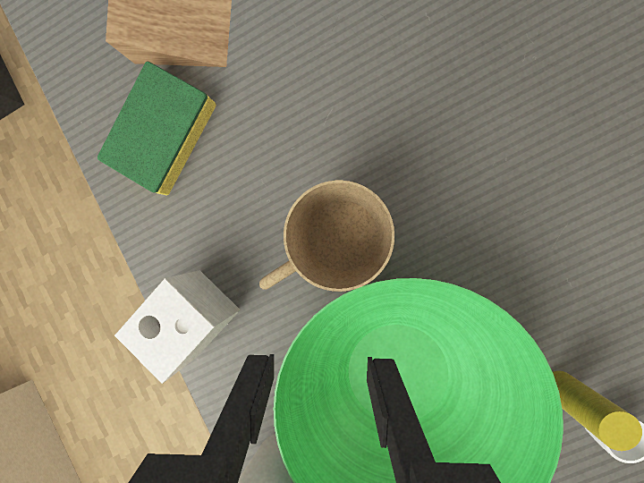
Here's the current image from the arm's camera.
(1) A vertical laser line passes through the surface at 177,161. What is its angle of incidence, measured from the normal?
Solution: 89 degrees
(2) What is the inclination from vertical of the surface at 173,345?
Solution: 90 degrees
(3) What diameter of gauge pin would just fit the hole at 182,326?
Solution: 1.3 cm
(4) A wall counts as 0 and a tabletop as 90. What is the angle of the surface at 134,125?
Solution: 90 degrees
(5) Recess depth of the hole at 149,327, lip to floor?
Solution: 2.4 cm
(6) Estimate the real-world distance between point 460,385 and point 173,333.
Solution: 26.0 cm
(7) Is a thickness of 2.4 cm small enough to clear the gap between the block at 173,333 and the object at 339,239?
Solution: yep
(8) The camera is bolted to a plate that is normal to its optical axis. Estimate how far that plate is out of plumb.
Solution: 84 degrees
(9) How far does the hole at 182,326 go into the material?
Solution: 0.4 cm
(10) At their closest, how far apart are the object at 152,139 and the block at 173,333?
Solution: 8.5 cm
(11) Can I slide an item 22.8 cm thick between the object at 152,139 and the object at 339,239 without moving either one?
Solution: nope
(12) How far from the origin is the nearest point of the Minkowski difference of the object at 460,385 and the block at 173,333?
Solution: 6.9 cm
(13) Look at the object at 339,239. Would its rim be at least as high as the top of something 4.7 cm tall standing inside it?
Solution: yep
